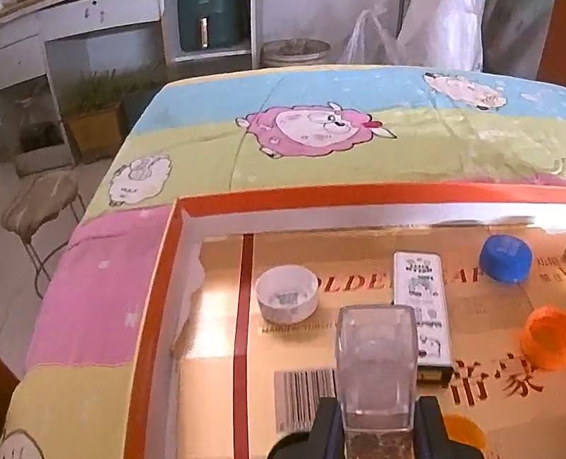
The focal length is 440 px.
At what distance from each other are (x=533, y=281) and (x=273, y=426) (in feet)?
0.519

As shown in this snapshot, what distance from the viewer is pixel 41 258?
1.276 m

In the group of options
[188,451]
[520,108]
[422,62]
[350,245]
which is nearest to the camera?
[188,451]

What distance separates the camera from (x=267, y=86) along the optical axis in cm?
45.8

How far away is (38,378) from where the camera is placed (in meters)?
0.188

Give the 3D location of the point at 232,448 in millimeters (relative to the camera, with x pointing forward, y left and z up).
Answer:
(156, 23, -85)

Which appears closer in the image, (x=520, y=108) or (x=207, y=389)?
(x=207, y=389)

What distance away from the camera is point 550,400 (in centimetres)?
15.2

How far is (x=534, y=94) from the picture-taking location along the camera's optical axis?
453mm

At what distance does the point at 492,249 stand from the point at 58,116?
1815 mm

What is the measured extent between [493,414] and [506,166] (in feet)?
0.725

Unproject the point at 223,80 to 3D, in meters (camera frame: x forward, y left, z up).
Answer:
(0.493, 0.076, 0.178)

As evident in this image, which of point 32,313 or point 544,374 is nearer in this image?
point 544,374

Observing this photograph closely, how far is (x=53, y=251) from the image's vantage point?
130.5cm

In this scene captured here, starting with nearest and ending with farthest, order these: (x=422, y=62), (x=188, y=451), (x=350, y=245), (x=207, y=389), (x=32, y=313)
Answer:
1. (x=188, y=451)
2. (x=207, y=389)
3. (x=350, y=245)
4. (x=32, y=313)
5. (x=422, y=62)

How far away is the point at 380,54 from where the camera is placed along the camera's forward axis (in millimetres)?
1154

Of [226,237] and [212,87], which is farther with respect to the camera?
[212,87]

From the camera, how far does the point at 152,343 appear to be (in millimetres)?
176

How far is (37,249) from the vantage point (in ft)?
4.296

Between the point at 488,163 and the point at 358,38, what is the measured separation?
0.965 m

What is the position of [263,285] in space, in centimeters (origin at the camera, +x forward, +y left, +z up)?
(20.9, 1.0, -2.7)

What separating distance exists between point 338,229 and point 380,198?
0.100ft

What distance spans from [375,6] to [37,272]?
1.696 metres
